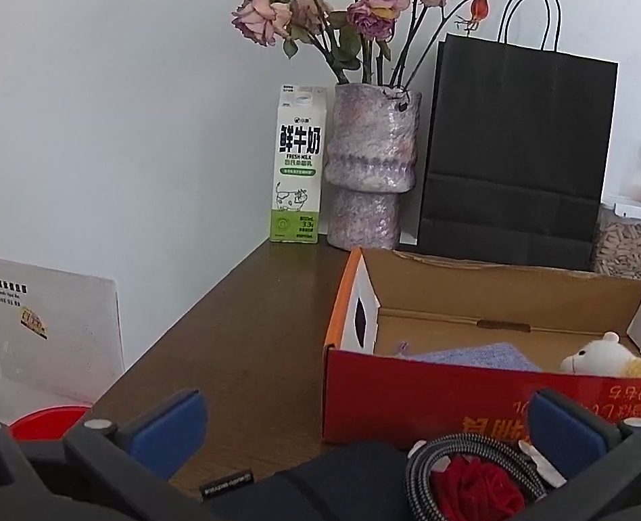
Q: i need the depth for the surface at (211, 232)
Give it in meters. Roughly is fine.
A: 0.89
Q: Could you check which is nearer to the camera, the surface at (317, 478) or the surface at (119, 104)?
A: surface at (317, 478)
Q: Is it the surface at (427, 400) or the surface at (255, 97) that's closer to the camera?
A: surface at (427, 400)
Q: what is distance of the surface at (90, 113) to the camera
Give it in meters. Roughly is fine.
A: 0.87
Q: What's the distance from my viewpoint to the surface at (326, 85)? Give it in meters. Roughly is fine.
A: 0.77
